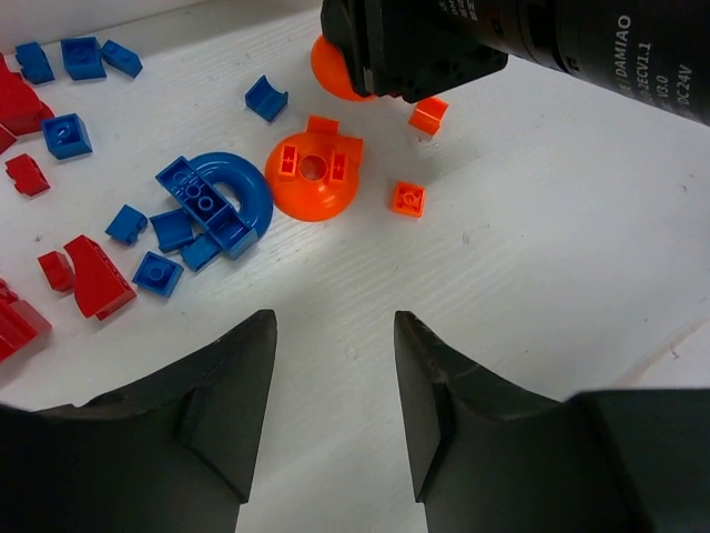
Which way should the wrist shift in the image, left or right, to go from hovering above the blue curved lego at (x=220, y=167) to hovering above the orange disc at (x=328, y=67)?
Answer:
right
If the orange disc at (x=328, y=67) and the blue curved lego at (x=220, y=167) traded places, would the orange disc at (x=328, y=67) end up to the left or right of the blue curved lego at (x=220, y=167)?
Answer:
left
